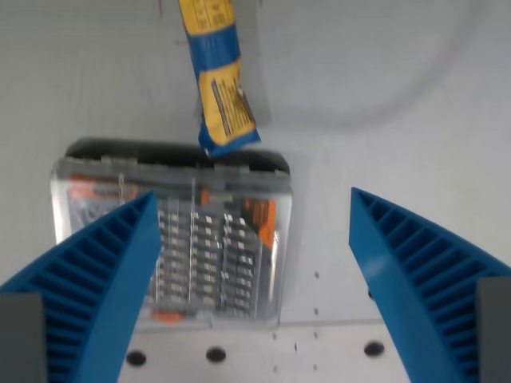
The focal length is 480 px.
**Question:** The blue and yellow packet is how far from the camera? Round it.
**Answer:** about 0.32 m

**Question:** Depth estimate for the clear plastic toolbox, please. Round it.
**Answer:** about 0.36 m

